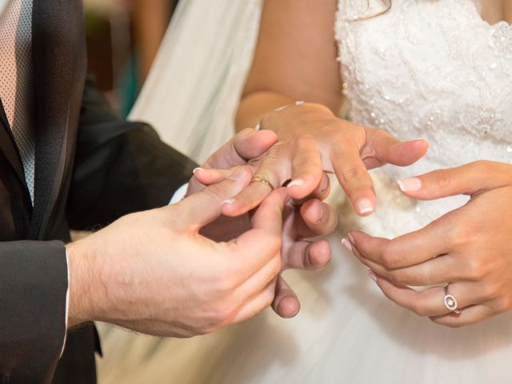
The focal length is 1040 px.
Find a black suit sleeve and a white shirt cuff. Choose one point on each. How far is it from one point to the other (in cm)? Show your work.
Black suit sleeve: pixel (119, 167), depth ≈ 97.0 cm
White shirt cuff: pixel (66, 303), depth ≈ 69.5 cm
Gap in the image plane ≈ 9.7 cm
Depth gap = 97.0 − 69.5 = 27.5 cm
Distance = √(gap in the image plane² + depth gap²) = √(9.7² + 27.5²) = 29.2 cm
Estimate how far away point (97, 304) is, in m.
0.701
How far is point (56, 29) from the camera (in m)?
0.820
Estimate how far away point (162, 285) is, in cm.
68.7
